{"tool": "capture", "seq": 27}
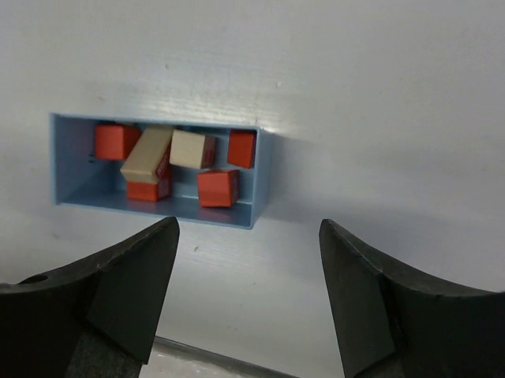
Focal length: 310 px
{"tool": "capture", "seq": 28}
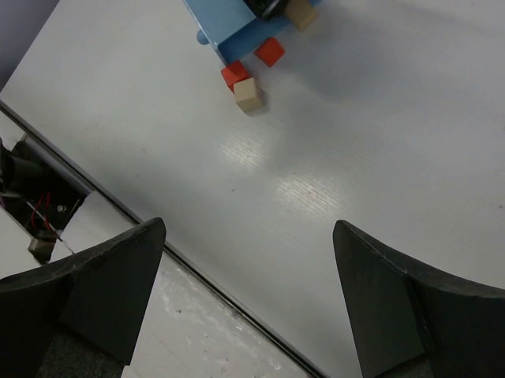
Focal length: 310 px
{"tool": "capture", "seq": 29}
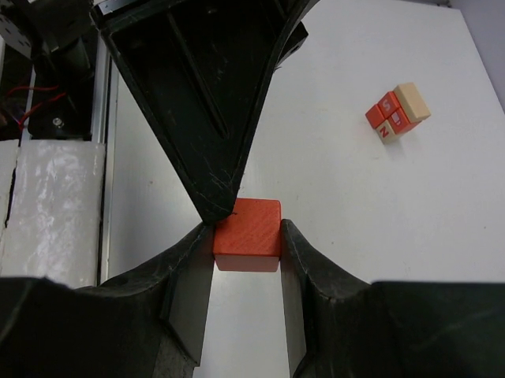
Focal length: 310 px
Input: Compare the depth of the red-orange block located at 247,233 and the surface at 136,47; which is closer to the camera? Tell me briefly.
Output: The surface at 136,47, it seems.
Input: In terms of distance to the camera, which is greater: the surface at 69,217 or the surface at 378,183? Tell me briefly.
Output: Probably the surface at 378,183.
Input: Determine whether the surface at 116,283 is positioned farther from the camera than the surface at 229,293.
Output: no
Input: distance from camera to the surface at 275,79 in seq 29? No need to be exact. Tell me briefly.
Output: The surface at 275,79 in seq 29 sits about 495 millimetres away.
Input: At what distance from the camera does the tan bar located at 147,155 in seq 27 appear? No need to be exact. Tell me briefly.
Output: Looks like 266 millimetres.
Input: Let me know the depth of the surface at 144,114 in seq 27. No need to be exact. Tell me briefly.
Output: Estimated at 303 millimetres.
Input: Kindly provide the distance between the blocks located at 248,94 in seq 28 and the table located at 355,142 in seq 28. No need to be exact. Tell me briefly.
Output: Close to 145 millimetres.
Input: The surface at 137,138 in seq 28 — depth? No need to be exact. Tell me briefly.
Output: Looks like 474 millimetres.
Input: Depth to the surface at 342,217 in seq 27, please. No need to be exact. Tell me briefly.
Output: It's about 281 millimetres away.
